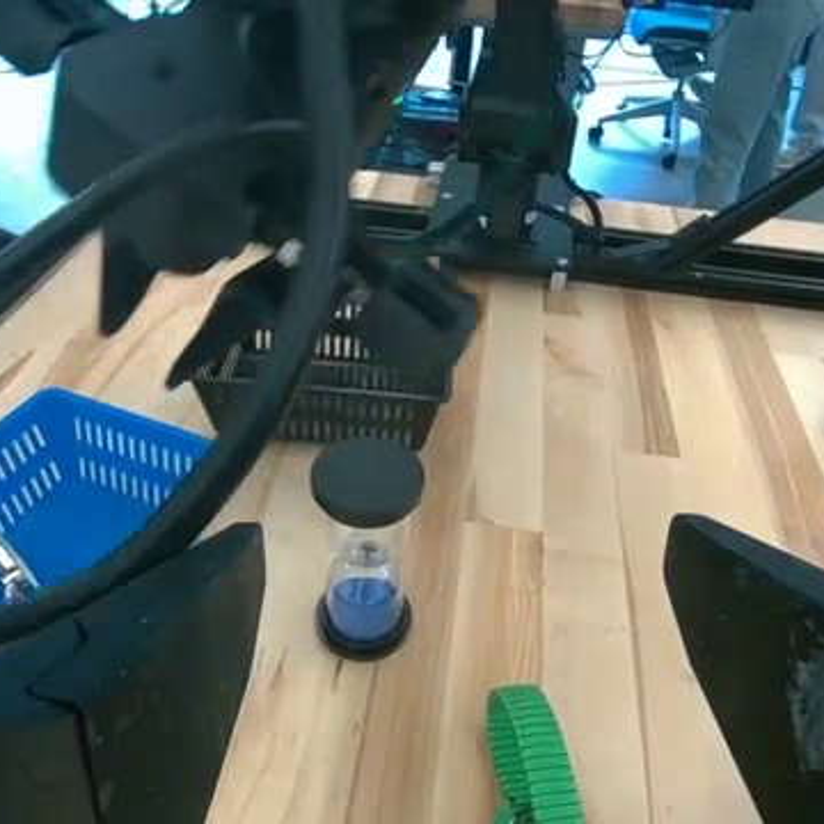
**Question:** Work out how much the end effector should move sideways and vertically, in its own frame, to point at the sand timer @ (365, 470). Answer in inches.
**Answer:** 1.1 inches to the left, then 2.6 inches down

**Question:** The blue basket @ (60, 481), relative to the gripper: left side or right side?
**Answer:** left

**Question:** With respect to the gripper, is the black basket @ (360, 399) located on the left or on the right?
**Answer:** left

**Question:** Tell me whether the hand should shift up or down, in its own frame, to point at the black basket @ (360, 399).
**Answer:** down

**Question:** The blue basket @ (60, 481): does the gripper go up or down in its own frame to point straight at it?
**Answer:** down

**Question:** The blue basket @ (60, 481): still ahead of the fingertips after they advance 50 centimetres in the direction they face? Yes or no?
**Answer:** no

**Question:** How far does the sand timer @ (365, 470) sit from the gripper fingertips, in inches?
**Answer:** approximately 7.6 inches

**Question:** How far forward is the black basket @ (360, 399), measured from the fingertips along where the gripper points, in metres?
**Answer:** approximately 0.305 metres

